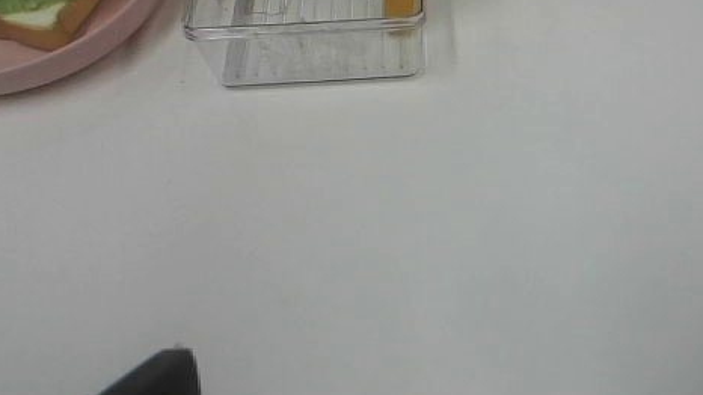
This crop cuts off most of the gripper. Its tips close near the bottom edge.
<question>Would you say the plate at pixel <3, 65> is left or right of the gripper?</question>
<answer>left</answer>
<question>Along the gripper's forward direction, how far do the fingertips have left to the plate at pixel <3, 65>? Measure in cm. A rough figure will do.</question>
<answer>about 35 centimetres</answer>
